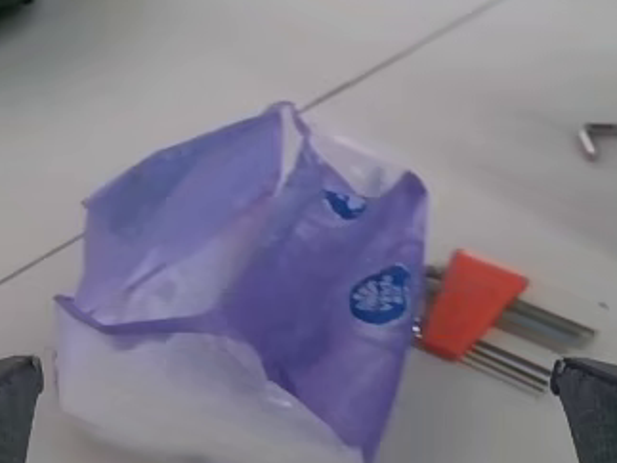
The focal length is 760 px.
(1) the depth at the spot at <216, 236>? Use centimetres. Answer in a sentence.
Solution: The camera is separated from the spot at <216, 236> by 21.6 cm.
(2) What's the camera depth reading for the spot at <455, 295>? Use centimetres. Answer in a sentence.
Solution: The spot at <455, 295> is at a depth of 28.0 cm.
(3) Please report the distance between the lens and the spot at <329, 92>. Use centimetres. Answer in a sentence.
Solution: The distance from the camera to the spot at <329, 92> is 40.1 cm.
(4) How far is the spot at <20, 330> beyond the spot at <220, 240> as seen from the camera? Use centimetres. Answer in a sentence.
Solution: Taking the spot at <220, 240> as the reference, the spot at <20, 330> is farther away by 3.9 cm.
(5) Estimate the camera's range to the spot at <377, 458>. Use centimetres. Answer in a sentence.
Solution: Seen from the camera, the spot at <377, 458> lies at a depth of 22.4 cm.
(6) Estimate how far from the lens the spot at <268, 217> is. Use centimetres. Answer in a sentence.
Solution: In this image, the depth of the spot at <268, 217> is roughly 22.9 cm.
